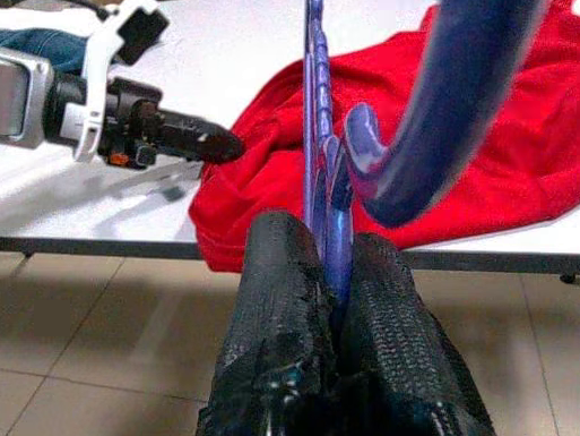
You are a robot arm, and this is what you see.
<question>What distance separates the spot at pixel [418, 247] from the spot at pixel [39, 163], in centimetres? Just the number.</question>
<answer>34.8</answer>
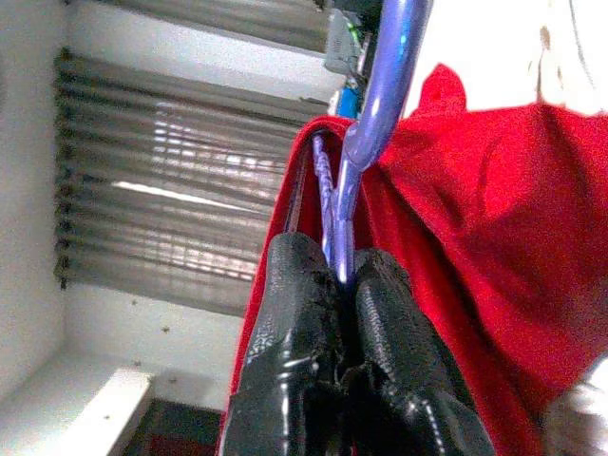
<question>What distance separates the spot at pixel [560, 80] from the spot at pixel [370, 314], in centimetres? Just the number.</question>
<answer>26.5</answer>
